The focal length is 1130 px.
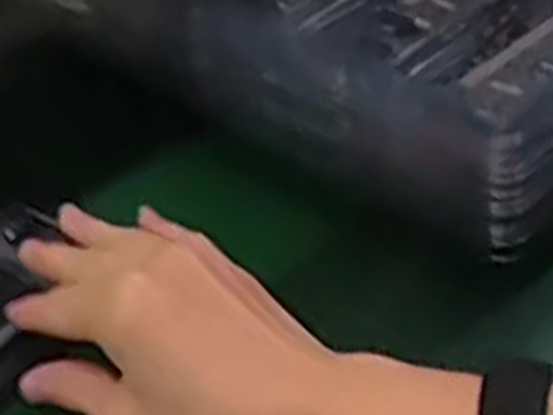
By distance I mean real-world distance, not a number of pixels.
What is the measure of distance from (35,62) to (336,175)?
21.7cm

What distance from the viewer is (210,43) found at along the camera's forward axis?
567 mm

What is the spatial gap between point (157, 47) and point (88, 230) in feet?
0.459

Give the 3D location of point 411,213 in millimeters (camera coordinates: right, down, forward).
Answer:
(62, 3, 517)

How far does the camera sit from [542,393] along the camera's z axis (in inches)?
15.33

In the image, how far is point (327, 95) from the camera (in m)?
0.510

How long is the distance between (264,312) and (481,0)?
0.222 m

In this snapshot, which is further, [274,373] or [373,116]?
[373,116]

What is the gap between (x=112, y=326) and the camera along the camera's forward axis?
1.359ft

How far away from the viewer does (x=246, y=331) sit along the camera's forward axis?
417mm

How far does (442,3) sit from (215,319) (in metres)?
0.231

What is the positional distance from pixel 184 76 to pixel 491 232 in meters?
0.197

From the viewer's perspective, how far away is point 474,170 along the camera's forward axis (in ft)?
1.539

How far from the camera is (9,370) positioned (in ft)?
1.558

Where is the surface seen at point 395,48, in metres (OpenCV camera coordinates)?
(0.058, -0.077, 0.544)

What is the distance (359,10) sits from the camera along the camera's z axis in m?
0.568

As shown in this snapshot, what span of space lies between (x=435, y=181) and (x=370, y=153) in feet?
0.120

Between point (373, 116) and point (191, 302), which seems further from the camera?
point (373, 116)

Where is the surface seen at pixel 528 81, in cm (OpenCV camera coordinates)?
(11.4, -5.7, 50.4)

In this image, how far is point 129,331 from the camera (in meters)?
0.412
